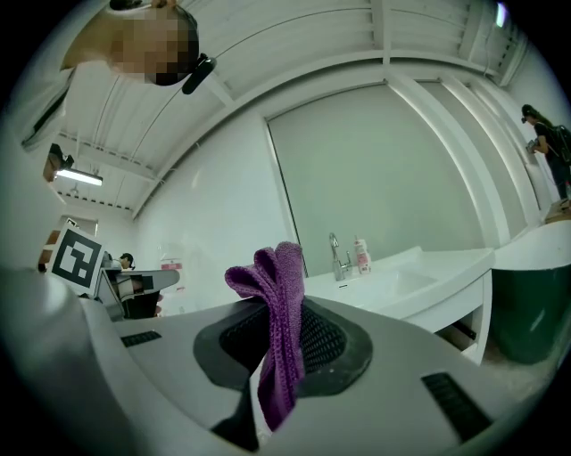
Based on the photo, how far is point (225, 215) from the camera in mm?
1138

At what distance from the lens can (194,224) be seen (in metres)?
1.301

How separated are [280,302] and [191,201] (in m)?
1.757

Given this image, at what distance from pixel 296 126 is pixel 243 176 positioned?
2.560 ft

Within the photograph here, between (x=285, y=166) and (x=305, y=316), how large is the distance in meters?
1.266

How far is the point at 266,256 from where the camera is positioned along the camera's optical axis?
9.4 cm

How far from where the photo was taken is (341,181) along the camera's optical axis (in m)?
0.983

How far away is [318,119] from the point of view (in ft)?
3.695

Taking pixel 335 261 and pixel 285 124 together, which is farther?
pixel 285 124

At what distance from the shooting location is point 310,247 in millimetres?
1002

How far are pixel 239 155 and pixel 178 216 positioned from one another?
111.5 centimetres

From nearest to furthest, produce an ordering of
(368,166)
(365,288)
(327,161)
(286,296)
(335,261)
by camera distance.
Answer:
1. (286,296)
2. (365,288)
3. (335,261)
4. (368,166)
5. (327,161)

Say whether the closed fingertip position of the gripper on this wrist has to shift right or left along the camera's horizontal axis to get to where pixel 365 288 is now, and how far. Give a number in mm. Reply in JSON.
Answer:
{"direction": "right", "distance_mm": 353}

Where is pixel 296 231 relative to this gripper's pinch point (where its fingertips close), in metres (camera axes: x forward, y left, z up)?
(0.951, -0.087, 0.030)

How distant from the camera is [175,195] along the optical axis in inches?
62.95

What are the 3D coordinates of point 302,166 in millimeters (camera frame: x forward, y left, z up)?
(1114, -143, 535)

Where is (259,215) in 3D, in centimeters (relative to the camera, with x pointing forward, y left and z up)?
(101.0, 20.7, 10.0)

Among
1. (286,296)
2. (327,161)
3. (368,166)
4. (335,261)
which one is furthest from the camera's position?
(327,161)

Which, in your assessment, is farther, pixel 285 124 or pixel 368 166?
pixel 285 124

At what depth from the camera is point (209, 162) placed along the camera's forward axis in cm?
137.4

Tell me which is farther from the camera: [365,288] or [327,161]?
[327,161]

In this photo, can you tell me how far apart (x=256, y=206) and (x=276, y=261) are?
98.4 centimetres

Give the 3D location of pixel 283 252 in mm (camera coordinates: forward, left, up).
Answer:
(96, 2, -18)

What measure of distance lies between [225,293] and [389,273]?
1.172m

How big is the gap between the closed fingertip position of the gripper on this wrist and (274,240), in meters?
0.833

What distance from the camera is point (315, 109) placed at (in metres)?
1.153

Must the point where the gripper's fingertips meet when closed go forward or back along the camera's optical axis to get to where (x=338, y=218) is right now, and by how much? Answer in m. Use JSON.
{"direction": "forward", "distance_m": 0.852}
